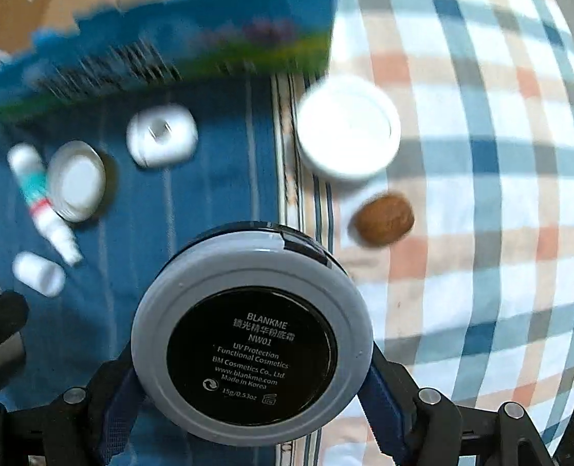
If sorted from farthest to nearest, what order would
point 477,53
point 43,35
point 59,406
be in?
point 477,53, point 43,35, point 59,406

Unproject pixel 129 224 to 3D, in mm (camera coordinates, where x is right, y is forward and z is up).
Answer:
(-124, 228, 8)

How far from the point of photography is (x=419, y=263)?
0.212 meters

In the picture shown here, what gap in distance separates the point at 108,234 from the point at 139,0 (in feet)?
0.595

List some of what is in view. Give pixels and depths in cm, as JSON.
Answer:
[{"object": "round cosmetic compact", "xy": [252, 345], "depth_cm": 8.8}]

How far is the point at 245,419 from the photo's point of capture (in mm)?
90

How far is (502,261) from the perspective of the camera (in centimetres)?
20.6

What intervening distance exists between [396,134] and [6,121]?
38.7 centimetres

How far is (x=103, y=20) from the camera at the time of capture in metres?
0.133

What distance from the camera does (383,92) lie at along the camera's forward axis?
21.4cm

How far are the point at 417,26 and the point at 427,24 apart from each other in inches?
0.46

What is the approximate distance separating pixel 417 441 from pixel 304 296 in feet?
0.170

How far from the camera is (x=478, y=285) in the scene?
208 millimetres

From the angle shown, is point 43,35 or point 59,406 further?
point 43,35

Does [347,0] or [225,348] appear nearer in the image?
[225,348]

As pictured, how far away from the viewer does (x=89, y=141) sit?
23.1 centimetres

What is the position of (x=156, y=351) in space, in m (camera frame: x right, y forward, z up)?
(-0.039, 0.085, -0.036)

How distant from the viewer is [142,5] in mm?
129
